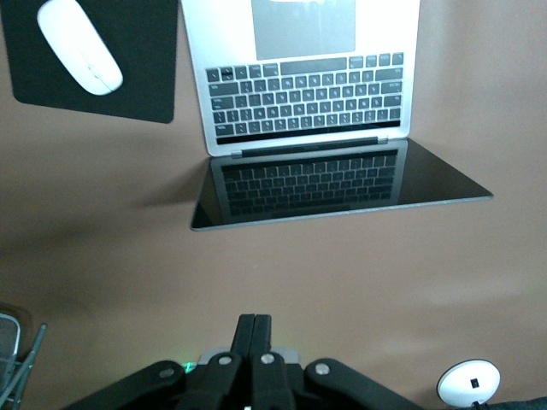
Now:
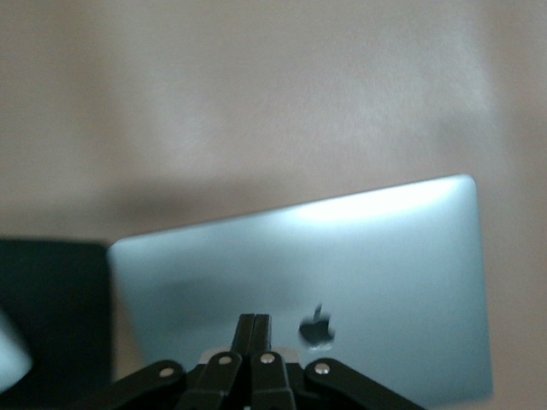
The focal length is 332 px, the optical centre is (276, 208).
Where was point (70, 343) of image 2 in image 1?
[149, 66]
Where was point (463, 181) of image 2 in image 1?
out of view
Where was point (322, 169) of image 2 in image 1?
out of view
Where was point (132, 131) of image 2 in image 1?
out of view
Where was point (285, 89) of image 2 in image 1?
out of view
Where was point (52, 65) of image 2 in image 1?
out of view
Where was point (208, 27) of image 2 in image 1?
out of view
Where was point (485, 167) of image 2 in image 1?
out of view
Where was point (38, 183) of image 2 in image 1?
out of view
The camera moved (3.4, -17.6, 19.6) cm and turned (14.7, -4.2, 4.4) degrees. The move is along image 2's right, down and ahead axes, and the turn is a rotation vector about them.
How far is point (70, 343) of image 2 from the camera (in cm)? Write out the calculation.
Same point in image 1: (149, 66)
Lens distortion: small
Corrected for the turn = (149, 66) rotated by (-14.7, 4.2, -4.4) degrees = (177, 169)
Disparity in y = 169 − 343 = -174 px
Pixels from centre = 169 − 208 = -39 px
Depth = (focal length × move down − pixels from centre × move ahead) / disparity = (332 × (-17.6) − (-39) × 19.6) / (-174) = (-5843.2 − (-764.4)) / (-174) = -5078.8 / (-174) = 29.2 cm
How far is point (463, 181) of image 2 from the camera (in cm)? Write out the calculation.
Same point in image 1: out of view, so can't triangulate
Depth ≈ 27.3 cm
